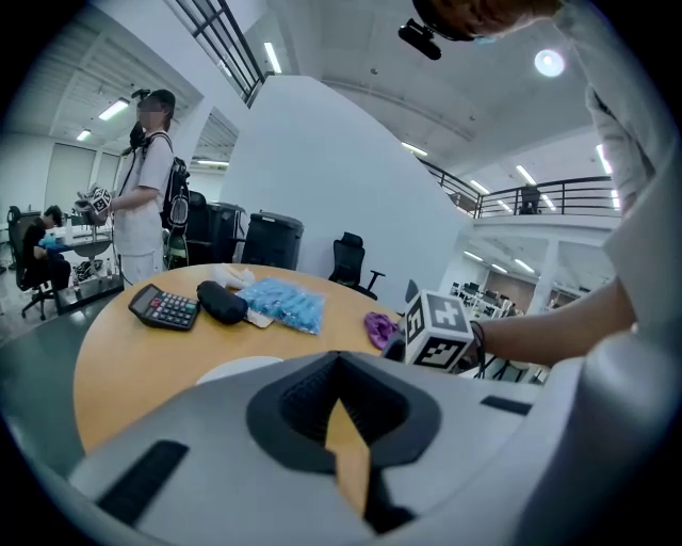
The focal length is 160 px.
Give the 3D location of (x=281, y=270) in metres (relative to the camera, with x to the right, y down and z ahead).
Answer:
(-0.319, -0.012, 0.849)

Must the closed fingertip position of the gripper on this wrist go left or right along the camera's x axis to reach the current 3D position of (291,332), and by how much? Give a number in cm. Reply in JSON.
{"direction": "left", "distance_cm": 13.1}

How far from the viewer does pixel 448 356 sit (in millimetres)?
164

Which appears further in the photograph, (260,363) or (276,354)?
(276,354)

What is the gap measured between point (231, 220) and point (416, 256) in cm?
263.0

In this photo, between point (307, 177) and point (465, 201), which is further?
point (465, 201)

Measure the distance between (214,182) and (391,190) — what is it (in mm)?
4184

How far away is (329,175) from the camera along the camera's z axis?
2.05 metres

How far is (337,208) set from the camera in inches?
85.22

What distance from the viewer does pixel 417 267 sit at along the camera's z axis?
247.2 centimetres

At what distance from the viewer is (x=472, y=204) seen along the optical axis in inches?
139.15

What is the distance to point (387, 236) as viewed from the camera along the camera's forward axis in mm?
2313

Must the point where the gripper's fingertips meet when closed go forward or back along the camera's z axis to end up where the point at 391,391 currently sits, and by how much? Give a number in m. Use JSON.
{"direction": "back", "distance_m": 0.049}

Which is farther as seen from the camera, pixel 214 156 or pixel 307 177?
pixel 214 156

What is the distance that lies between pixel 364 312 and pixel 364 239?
70.85 inches

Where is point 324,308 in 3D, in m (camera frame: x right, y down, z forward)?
(-0.057, 0.130, 0.565)

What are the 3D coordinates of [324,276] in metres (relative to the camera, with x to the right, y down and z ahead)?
(-0.233, 0.061, 2.340)

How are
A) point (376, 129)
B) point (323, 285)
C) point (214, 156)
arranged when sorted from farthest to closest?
point (214, 156)
point (376, 129)
point (323, 285)

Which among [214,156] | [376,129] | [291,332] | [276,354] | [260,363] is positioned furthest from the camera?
[214,156]

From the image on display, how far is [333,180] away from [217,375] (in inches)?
93.80

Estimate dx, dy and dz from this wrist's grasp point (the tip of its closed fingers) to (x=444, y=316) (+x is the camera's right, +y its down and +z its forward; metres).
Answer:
(0.118, -0.001, 0.061)

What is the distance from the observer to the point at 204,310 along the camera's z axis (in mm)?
324

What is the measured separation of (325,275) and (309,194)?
1.18 meters

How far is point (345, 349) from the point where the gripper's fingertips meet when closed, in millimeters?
307

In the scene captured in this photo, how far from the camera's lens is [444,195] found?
2.25m

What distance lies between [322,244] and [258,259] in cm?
94.3

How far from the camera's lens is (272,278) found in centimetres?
53.0
